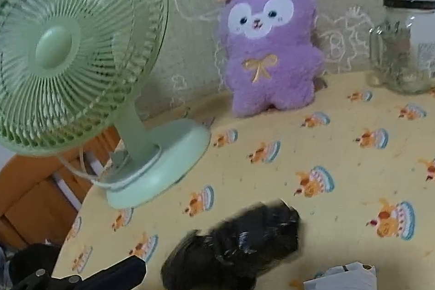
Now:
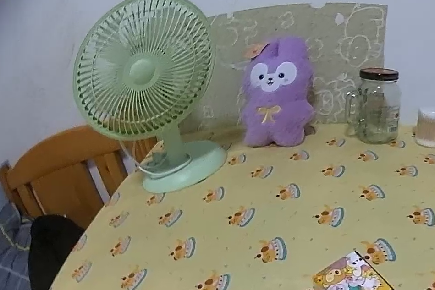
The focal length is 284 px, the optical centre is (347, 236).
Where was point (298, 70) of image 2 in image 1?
[296, 4]
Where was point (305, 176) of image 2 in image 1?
[333, 151]
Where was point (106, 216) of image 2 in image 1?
[69, 255]
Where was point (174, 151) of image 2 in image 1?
[137, 145]
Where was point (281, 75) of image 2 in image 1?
[272, 14]
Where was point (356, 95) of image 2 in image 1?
[382, 31]
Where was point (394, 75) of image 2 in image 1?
[431, 3]
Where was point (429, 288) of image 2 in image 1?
out of view
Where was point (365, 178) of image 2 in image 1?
[423, 146]
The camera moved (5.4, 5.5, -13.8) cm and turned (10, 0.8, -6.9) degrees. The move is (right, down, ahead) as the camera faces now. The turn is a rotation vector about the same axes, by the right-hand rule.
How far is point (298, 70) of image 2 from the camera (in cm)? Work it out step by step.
In image 1: (296, 4)
Lens distortion: too large to triangulate
Depth by eye ≈ 45.5 cm
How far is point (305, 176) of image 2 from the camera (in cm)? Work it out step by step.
In image 1: (333, 151)
Lens distortion: small
Without the rotation = (333, 151) rotated by (-10, -0.8, 6.9) degrees = (337, 201)
Parallax in x = 337 - 305 = 32 px
Pixels from centre = 337 - 347 = -10 px
Depth = (focal length · move right - pixels from centre · move ahead) / parallax = (284 · 5.4 - (-10) · (-13.8)) / 32 = (1533.6 - 138) / 32 = 1395.6 / 32 = 43.6 cm
